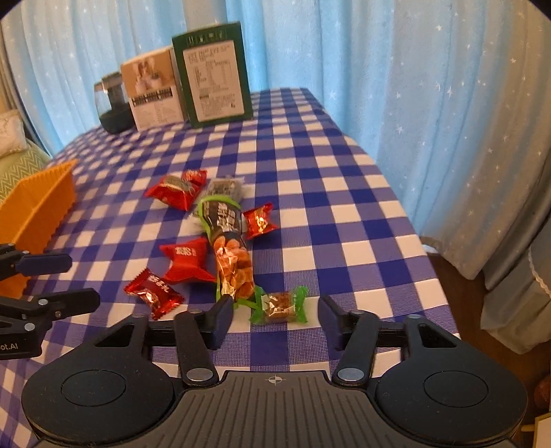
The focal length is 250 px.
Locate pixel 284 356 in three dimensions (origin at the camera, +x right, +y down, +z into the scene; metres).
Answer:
(0.007, 0.085, 0.173)

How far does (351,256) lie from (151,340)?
0.190 meters

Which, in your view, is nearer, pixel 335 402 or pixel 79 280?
pixel 335 402

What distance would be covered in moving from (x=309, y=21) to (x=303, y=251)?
64.9 cm

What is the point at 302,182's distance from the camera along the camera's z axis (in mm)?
315

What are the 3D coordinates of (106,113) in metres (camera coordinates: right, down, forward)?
(-0.464, -0.345, 0.535)

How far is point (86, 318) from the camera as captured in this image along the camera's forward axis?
20.1 cm

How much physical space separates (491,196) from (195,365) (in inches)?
44.10

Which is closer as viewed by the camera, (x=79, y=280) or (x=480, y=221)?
(x=79, y=280)

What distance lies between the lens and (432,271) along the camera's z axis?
20.5 centimetres

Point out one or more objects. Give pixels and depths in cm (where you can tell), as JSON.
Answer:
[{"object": "orange tray", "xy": [38, 207]}, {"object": "long green-edged nut packet", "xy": [229, 252], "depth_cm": 20.5}, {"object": "small green-ended candy", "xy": [279, 307], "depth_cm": 18.8}, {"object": "grey packet", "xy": [226, 188], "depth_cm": 28.5}]

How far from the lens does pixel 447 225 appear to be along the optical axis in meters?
0.962

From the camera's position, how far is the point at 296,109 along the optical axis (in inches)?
19.49

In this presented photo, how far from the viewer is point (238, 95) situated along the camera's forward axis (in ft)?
1.423

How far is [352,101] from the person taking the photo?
691 millimetres

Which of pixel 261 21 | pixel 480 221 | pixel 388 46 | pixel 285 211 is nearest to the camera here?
pixel 285 211

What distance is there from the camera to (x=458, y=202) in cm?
86.4

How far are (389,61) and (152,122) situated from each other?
0.655 metres
